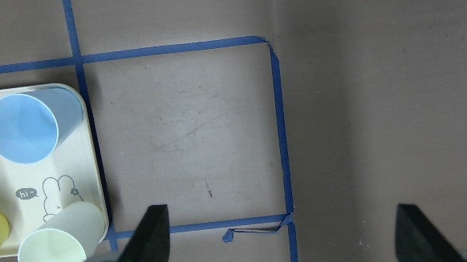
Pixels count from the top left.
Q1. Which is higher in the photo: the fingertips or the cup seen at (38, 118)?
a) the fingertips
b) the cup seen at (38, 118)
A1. b

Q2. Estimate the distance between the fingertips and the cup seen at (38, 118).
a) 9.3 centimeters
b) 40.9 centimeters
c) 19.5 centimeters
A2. b

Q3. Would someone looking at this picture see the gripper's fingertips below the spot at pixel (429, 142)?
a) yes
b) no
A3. a

